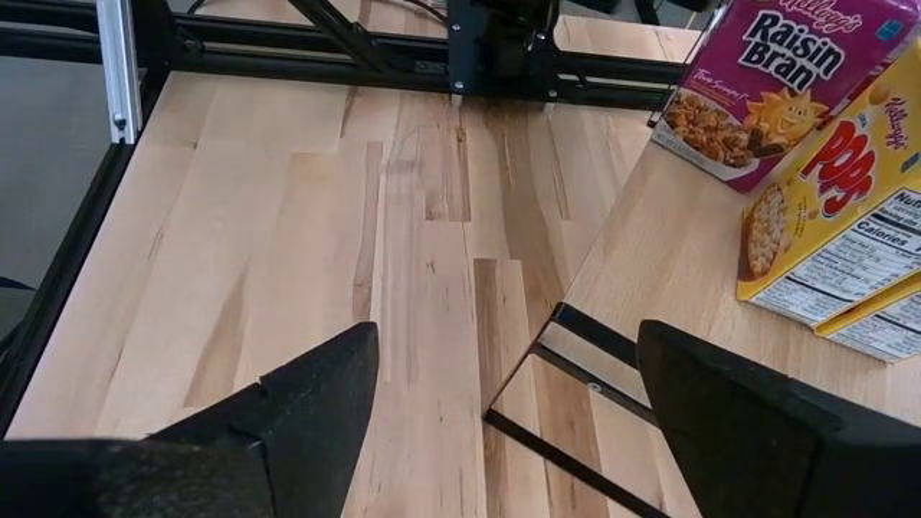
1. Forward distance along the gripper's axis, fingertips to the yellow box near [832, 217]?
~0.102 meters
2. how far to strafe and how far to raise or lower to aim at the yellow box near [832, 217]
0.149 meters to the right and 0.001 meters up
